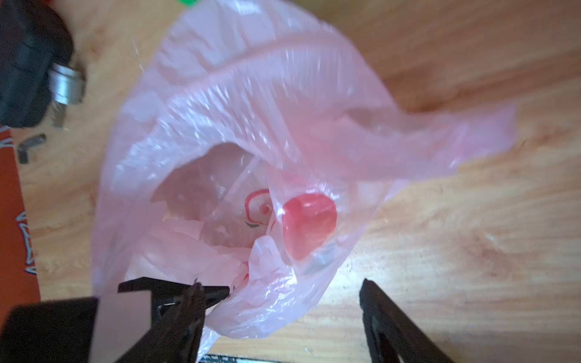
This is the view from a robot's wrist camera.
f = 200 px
Point column 283, row 342 has a depth from the camera of 28 cm.
Point column 436, row 37 has a depth from the camera of 20 cm.
Point column 509, row 198 has a depth from the camera of 18 cm.
Point column 491, row 192 has a depth from the camera of 19 cm.
Point column 502, row 22 has a depth from the camera of 18 cm.
